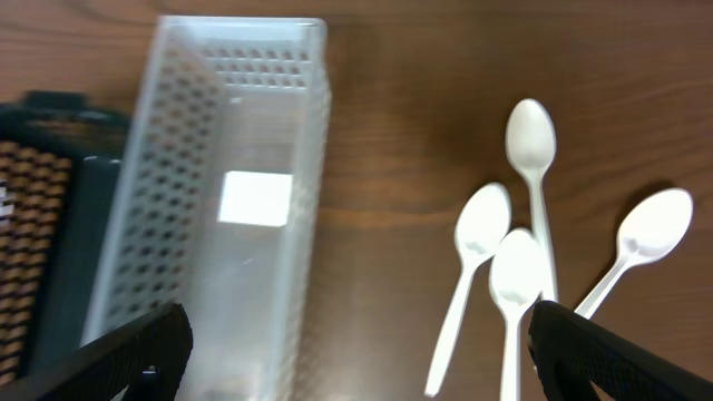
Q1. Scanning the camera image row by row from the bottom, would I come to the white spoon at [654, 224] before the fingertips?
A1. No.

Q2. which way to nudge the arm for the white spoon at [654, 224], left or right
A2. Right.

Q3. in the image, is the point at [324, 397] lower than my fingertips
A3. Yes.

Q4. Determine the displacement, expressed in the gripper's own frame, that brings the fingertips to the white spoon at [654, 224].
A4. 0.226 m right; 0.058 m down; 0.168 m forward.

